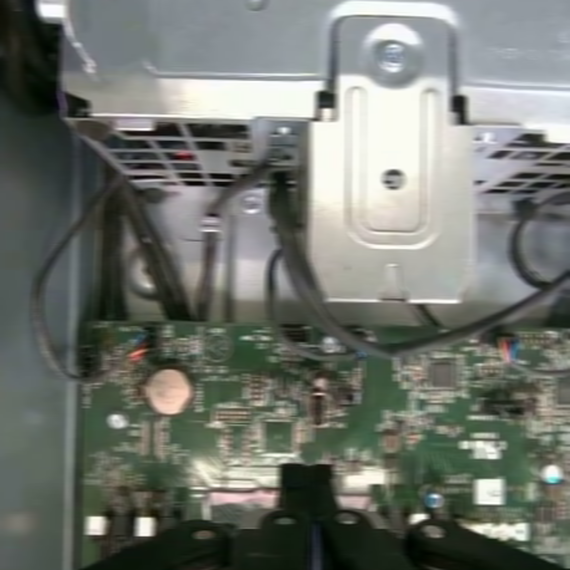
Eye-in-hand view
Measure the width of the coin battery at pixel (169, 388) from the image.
0.8 inches
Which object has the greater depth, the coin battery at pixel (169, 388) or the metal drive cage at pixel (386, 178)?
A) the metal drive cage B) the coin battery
B)
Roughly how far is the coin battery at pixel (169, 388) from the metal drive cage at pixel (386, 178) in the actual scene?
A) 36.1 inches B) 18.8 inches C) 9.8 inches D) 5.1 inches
D)
